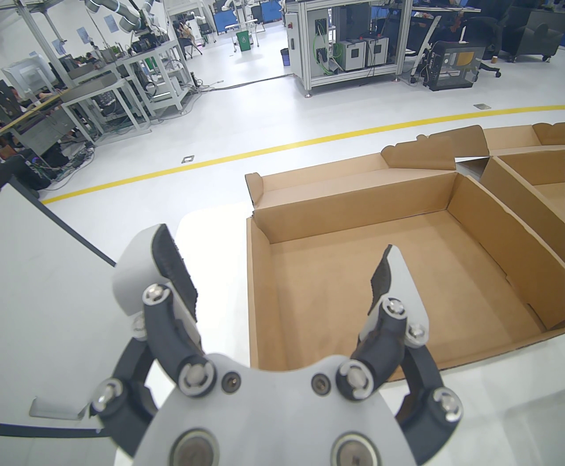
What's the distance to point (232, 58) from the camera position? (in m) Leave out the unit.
4.699

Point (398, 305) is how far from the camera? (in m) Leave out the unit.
0.080

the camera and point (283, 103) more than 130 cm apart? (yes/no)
Yes

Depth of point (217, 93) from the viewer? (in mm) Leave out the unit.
3405

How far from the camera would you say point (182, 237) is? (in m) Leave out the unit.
0.408

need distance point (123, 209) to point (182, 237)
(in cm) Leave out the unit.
183.9

